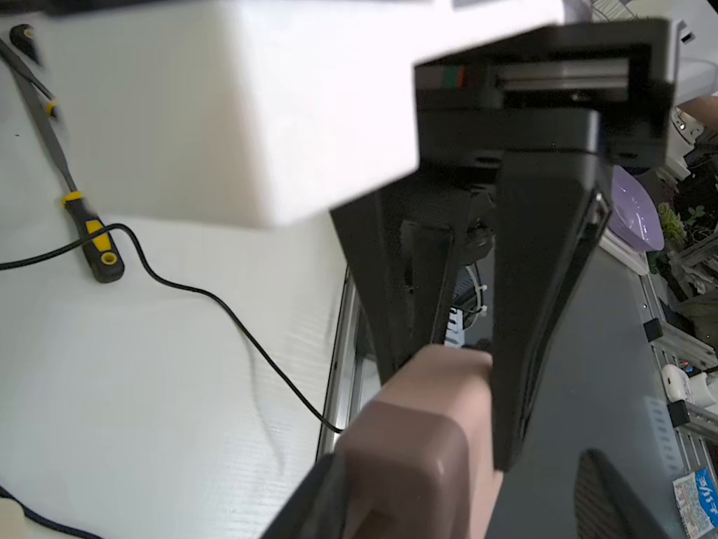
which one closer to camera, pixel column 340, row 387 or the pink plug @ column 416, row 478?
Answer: The pink plug @ column 416, row 478.
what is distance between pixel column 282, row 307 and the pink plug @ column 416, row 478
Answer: Approximately 32 cm.
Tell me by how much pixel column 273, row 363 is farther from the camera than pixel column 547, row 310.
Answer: Approximately 27 cm.
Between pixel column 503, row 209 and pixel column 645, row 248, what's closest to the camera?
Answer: Pixel column 503, row 209.
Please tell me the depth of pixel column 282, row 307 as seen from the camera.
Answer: Approximately 41 cm.
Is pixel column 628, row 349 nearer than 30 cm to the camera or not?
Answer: Nope.
